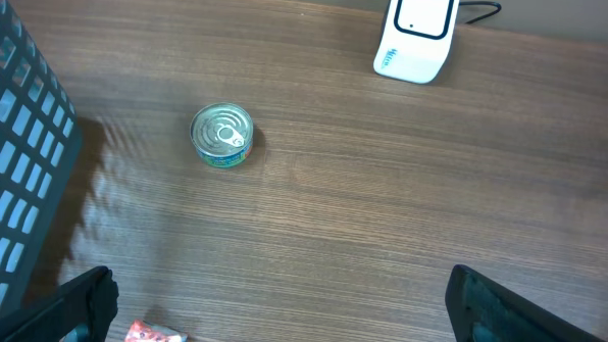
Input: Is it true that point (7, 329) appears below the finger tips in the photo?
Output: Yes.
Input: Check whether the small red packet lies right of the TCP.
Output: no
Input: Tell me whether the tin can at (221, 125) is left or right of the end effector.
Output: Left!
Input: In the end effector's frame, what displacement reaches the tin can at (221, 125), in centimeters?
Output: Move the gripper 7.3 centimeters left, 5.8 centimeters down and 31.1 centimeters forward.
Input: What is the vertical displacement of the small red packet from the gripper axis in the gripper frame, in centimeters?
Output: The small red packet is 20.1 centimeters down.
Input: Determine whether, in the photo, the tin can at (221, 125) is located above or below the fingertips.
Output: In the photo, the tin can at (221, 125) is above the fingertips.
